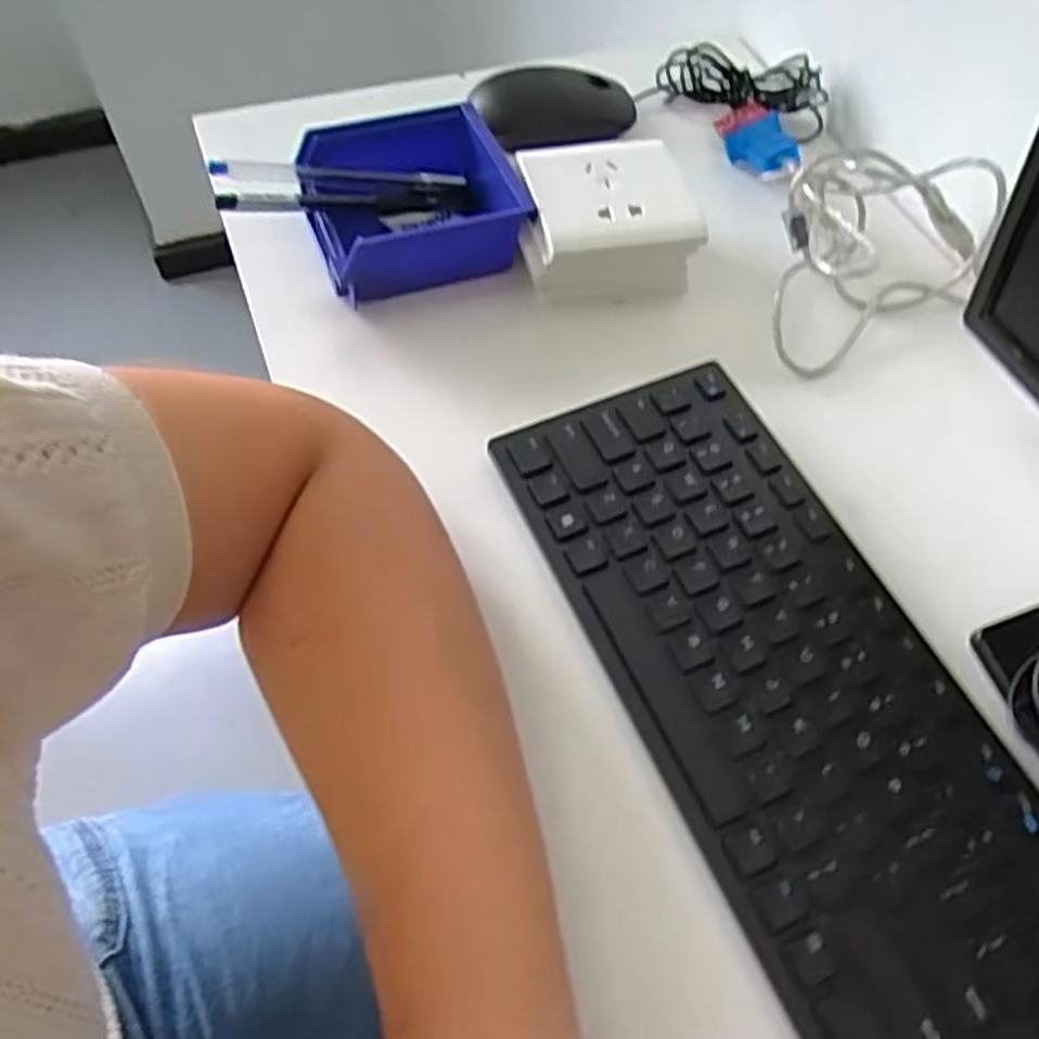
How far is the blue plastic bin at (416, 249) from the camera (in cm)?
49.1
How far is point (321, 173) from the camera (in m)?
0.487
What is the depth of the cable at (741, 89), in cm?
58.1
